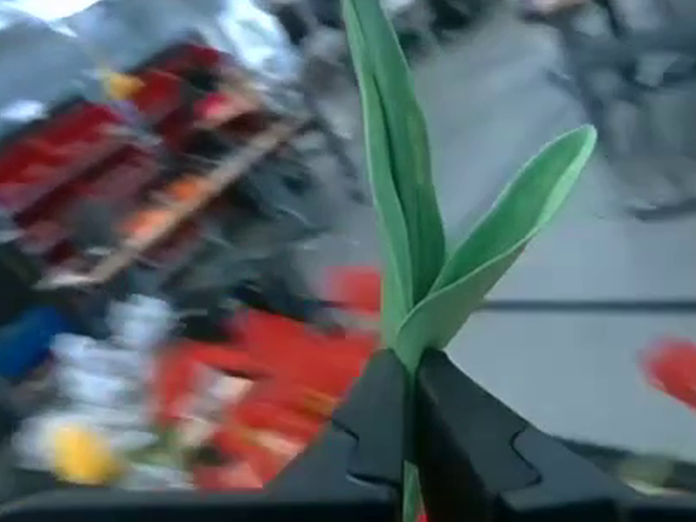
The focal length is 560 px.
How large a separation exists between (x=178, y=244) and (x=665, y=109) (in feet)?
10.095

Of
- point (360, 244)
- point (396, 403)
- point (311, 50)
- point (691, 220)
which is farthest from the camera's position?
point (311, 50)

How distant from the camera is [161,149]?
12.315ft

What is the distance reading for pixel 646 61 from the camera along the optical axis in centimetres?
252.8

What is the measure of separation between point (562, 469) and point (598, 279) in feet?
7.141

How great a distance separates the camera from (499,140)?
3471 mm

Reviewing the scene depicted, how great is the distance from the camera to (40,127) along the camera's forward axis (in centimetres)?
364.2

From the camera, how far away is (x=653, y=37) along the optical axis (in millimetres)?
2274

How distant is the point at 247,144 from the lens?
12.046 feet

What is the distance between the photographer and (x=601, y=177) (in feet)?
8.523

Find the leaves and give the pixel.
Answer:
[499,237]

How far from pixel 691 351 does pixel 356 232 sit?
7.061ft

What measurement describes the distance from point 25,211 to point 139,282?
0.989m

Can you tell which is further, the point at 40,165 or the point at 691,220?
the point at 40,165

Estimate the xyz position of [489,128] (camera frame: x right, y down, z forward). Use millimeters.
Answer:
(953, -884, 3728)

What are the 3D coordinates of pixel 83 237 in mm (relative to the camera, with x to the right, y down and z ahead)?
(-1546, -135, 3292)

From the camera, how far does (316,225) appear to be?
3821 millimetres

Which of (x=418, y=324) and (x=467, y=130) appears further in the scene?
(x=467, y=130)
